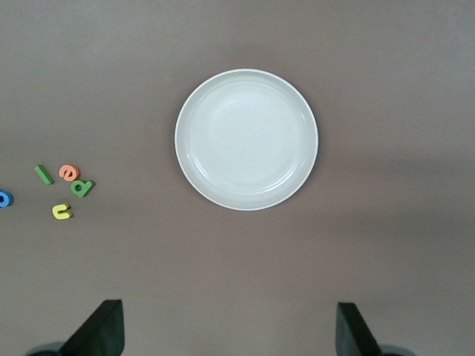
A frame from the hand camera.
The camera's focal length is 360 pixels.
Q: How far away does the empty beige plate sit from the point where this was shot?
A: ~0.524 metres
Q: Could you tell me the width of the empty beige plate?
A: ~0.201 metres
